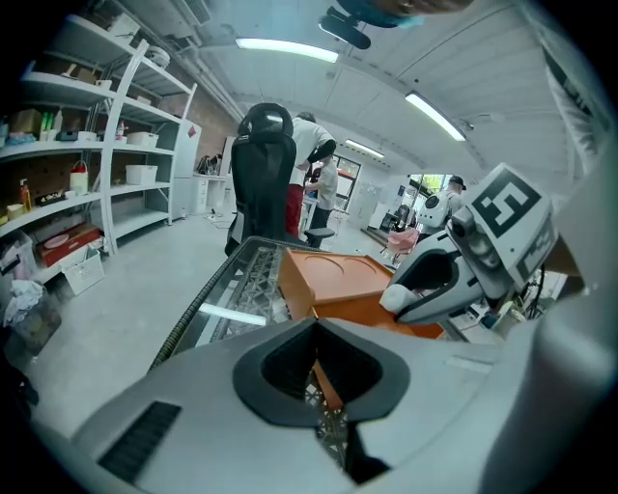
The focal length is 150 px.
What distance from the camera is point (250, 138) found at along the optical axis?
0.499 metres

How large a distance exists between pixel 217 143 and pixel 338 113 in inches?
122.46

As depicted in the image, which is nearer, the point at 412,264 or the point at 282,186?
the point at 412,264

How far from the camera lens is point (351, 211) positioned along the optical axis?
5.340 meters

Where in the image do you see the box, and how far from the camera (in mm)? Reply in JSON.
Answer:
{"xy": [332, 280], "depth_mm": 252}

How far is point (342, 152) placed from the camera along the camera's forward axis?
456.1 centimetres

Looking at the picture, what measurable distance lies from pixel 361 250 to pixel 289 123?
2954 mm

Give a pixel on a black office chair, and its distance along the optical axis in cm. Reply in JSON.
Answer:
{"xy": [263, 182], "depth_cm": 60.6}

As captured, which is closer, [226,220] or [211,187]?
[226,220]

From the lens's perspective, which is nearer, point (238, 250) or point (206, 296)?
point (206, 296)

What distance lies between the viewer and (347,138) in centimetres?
361.1

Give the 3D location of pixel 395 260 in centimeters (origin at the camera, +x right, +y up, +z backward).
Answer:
(183.2, -30.0, -295.7)

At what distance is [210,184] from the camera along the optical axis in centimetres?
282.8

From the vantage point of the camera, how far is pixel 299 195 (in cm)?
122.5

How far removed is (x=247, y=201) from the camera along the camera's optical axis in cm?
77.3

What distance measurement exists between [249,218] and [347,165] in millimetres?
5199

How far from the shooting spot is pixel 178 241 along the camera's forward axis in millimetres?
1392

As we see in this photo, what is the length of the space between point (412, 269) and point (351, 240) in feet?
11.737

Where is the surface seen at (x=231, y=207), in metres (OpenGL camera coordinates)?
(-1.962, 0.939, -3.232)
